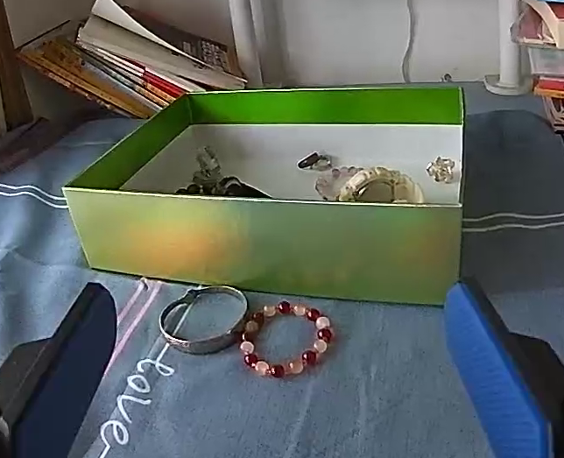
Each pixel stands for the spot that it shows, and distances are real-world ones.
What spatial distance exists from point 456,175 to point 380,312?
176mm

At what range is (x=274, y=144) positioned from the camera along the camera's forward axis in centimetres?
52.2

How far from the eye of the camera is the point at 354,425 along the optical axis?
263 mm

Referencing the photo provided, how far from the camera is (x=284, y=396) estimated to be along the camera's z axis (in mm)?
286

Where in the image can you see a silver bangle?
[201,320]

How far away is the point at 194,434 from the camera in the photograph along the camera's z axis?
10.57 inches

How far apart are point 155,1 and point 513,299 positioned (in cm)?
67.8

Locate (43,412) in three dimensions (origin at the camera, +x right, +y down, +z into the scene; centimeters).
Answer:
(-3.9, 3.2, 8.0)

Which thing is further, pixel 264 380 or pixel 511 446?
pixel 264 380

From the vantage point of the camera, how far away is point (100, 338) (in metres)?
0.107

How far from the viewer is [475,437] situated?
0.792 feet

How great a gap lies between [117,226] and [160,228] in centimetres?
3.7

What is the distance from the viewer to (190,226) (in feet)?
1.142

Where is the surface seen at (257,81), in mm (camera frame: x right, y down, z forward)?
(-33, -201, 718)

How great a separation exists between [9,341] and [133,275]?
0.108 metres

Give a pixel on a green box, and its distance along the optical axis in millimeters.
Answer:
(275,243), 335 millimeters

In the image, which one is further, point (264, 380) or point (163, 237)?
point (163, 237)

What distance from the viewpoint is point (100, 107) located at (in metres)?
0.762

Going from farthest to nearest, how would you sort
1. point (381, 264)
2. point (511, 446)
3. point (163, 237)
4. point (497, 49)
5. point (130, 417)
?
point (497, 49)
point (163, 237)
point (381, 264)
point (130, 417)
point (511, 446)
